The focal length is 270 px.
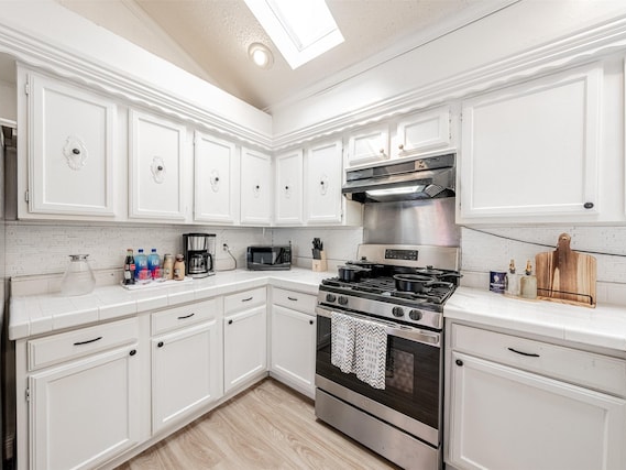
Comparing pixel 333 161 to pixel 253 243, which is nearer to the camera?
pixel 333 161

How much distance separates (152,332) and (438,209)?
212cm

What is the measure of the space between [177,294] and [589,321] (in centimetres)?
211

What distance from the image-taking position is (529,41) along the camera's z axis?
1.48 m

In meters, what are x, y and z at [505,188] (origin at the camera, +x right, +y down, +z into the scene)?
(1.12, -0.27, 1.59)

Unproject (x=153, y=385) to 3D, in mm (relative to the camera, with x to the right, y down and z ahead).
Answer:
(-955, 899, 1576)

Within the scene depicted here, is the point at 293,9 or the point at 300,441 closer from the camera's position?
the point at 300,441

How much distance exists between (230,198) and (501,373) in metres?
2.21

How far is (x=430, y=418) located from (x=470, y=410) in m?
0.20

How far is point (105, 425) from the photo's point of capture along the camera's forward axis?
1384 millimetres

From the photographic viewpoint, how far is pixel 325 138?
7.88 feet

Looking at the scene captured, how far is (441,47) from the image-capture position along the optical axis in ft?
5.85

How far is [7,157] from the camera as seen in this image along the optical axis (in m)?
1.52

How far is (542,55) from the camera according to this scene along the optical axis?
1.42 metres

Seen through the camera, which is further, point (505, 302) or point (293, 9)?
point (293, 9)

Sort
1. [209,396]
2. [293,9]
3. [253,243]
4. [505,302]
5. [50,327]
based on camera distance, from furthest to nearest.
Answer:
[253,243], [293,9], [209,396], [505,302], [50,327]

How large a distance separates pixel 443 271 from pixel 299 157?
1600mm

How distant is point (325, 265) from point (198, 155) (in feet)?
5.01

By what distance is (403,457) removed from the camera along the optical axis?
151cm

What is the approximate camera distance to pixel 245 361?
2125 millimetres

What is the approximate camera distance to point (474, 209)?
1689mm

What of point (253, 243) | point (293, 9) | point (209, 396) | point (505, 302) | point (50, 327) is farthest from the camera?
point (253, 243)

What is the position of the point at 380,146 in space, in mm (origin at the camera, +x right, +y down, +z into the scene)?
(516, -683, 2087)
